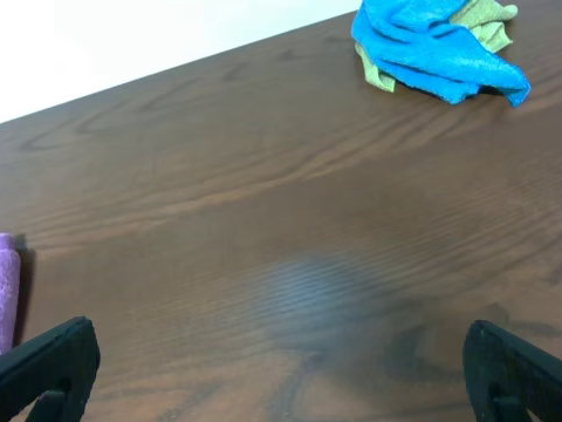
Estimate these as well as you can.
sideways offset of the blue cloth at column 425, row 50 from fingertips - right 7 inches
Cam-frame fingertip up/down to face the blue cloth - up
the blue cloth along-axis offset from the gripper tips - 15 inches
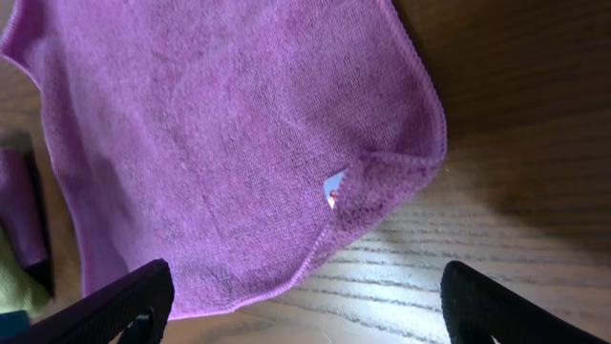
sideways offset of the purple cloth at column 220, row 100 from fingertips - left 2 inches
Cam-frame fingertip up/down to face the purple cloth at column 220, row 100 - up
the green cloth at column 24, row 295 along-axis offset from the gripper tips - 6 inches
